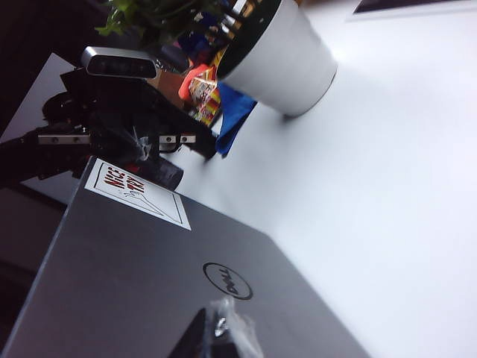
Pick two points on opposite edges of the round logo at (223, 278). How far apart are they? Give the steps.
Real span ≈ 4.0 cm
Endpoints: (202, 266), (252, 296)
Span in the image = √((252 − 202)² + (296 − 266)²) = 58 px
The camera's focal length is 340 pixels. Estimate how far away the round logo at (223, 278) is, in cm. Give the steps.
Distance from the camera = focal length × real span ÷ span in the image = 340 × 4.0 ÷ 58 = 23.4 cm
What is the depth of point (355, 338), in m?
0.27
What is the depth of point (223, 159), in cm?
70.9
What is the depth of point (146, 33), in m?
0.42
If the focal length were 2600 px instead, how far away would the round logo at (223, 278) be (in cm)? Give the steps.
Distance from the camera = focal length × real span ÷ span in the image = 2600 × 4.0 ÷ 58 = 179.3 cm
